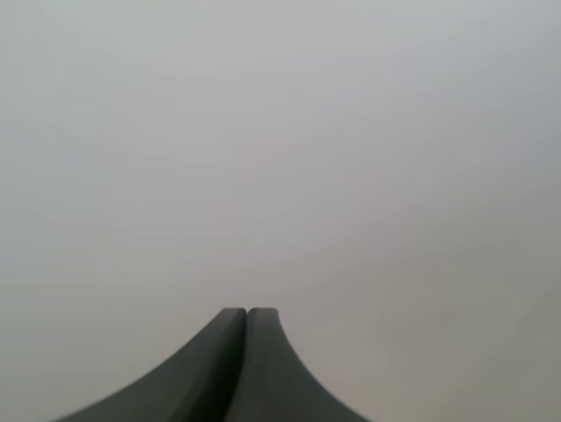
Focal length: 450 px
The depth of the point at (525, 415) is 51 cm.
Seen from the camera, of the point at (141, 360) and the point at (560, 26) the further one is the point at (141, 360).
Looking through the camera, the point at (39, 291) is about 49 cm away.
